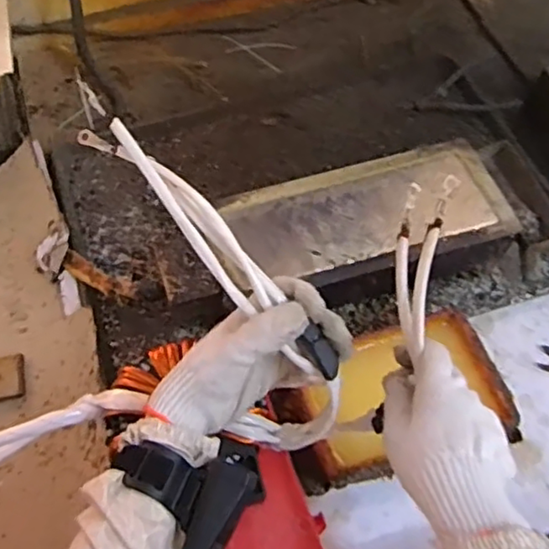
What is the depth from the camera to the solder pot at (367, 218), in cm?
73.8
